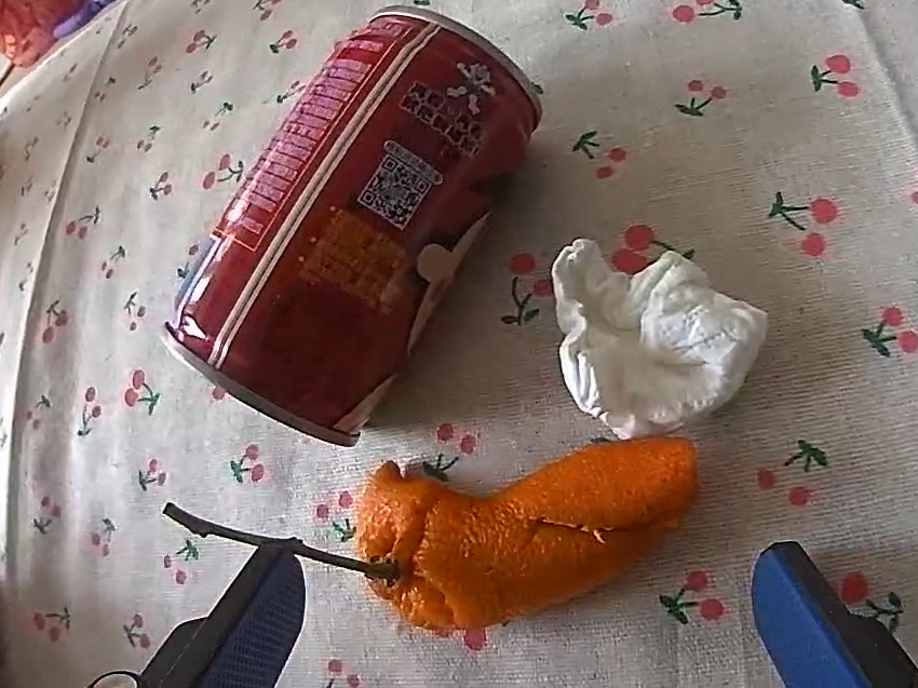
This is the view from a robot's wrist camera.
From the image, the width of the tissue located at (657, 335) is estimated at forty millimetres.
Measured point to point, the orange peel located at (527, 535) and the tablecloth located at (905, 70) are one hundred forty-three millimetres apart.
